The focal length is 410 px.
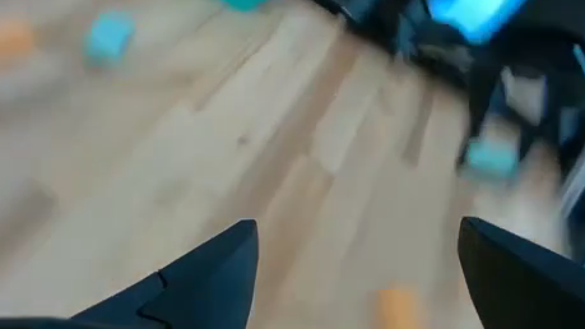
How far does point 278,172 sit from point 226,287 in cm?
33.7

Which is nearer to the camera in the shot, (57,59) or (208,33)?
(57,59)

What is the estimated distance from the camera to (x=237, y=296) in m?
0.09

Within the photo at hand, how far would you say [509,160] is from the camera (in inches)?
10.11

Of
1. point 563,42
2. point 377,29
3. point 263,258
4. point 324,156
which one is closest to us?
point 563,42

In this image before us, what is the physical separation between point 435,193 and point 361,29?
293 millimetres

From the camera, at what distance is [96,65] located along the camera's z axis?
41.2cm

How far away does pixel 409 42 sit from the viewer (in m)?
0.63

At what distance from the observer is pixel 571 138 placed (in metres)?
0.63

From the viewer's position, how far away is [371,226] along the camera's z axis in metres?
0.42

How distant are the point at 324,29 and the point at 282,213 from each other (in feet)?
1.09

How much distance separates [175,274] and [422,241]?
40.0 cm

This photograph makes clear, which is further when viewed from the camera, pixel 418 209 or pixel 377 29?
pixel 377 29

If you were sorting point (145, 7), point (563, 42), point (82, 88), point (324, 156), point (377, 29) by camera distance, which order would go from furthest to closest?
point (377, 29)
point (145, 7)
point (324, 156)
point (82, 88)
point (563, 42)

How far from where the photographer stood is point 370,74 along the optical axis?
58.4 centimetres

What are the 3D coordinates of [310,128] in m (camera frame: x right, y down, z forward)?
(0.021, -0.041, 0.474)

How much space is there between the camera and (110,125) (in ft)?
1.24

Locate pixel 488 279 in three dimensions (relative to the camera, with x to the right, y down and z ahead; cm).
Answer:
(4.3, 2.5, 8.7)

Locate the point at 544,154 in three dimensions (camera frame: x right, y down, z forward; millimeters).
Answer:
(413, -16, 646)

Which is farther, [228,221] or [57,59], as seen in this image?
[57,59]

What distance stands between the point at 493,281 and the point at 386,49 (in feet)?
1.99

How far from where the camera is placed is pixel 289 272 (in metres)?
0.36

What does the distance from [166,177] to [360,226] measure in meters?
0.19
